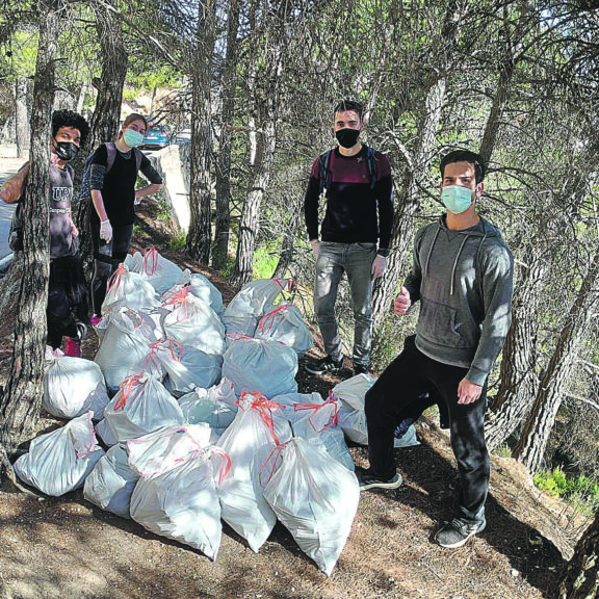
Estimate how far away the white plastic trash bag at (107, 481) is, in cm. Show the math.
Opposite edges: (120, 443), (105, 510)
Actual size ≈ 34.0 cm
Apparent size = √((120 − 105)² + (510 − 443)²) = 69 px
Focal length ≈ 620 px
Depth = focal length × actual size ÷ apparent size = 620 × 34.0 ÷ 69 = 305.5 cm
